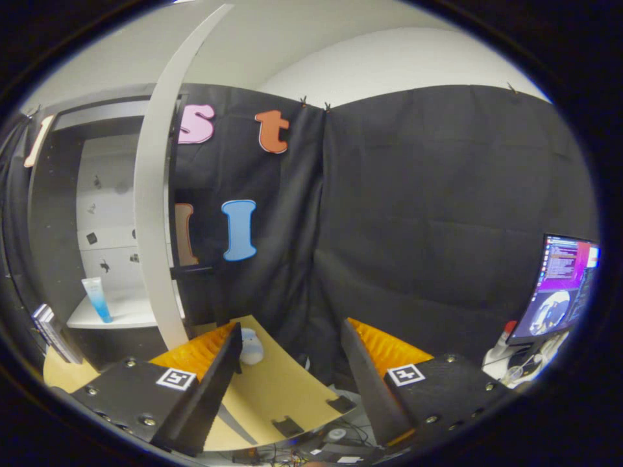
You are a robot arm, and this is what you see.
<question>Camera-to-spot at pixel (190, 354) range? Give it in inches.</question>
<answer>About 3.2 inches</answer>
<question>Quick one: depth of the spot at pixel (127, 290)? Give it in inches.</question>
<answer>About 18.9 inches</answer>
<question>In the actual world, the spot at pixel (120, 304) is how far from the spot at pixel (190, 354)? Give it in inches.</question>
<answer>About 23.1 inches</answer>
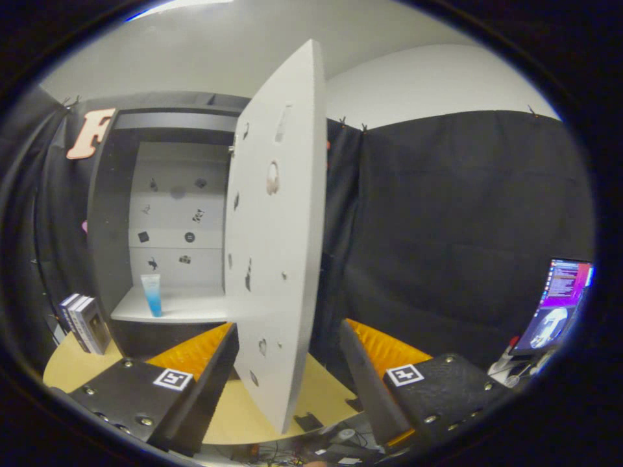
<question>Camera-to-spot at pixel (147, 170) range? Give it in inches.</question>
<answer>About 22.6 inches</answer>
<question>Quick one: depth of the white shelf at (182, 309)? Give it in inches.</question>
<answer>About 19.1 inches</answer>
<question>In the actual world, the small blue tube at (152, 295) is how far from the white shelf at (182, 309)? Give it in inches.</question>
<answer>About 4.3 inches</answer>
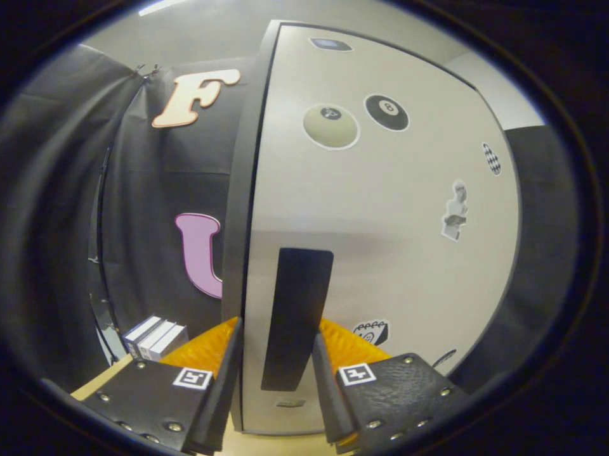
<question>Camera-to-spot at pixel (141, 232) range? Give it in inches.</question>
<answer>About 17.6 inches</answer>
<question>Quick one: depth of the spot at pixel (292, 228)? Give it in inches.</question>
<answer>About 5.8 inches</answer>
<question>In the actual world, the spot at pixel (162, 285) is how far from the spot at pixel (292, 228)? Give it in inches.</question>
<answer>About 20.7 inches</answer>
